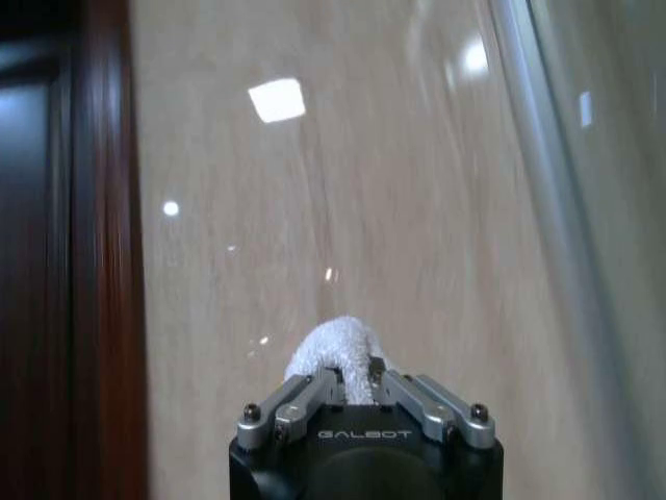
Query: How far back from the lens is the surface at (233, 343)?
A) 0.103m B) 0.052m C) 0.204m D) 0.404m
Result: D
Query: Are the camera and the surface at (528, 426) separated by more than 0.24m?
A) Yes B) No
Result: A
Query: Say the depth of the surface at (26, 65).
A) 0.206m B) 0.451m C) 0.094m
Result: B
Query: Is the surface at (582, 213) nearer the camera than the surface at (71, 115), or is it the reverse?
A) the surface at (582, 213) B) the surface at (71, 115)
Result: A
